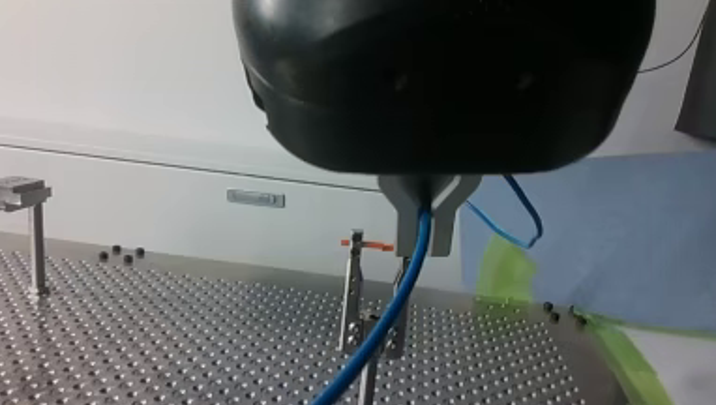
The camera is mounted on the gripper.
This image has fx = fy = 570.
<question>From where this photo was taken, how far away is the surface at (383, 402)? Use millimetres. Number only.</question>
<answer>434</answer>
<question>Estimate the true distance between the surface at (383, 402) and the surface at (492, 389). Use millimetres. Number only.</question>
<answer>97</answer>
<question>Which one is closer up, the surface at (385, 394) or the surface at (259, 334)?</question>
<answer>surface at (385, 394)</answer>
<question>Is the surface at (551, 327) nearer to the point the photo was taken from than the surface at (139, 94)? True or false?</question>
<answer>true</answer>
<question>distance camera the surface at (492, 389)
Use millimetres. Number only.</question>
<answer>465</answer>
<question>What's the depth to the surface at (312, 177)? Use millimetres. Number only.</question>
<answer>1165</answer>
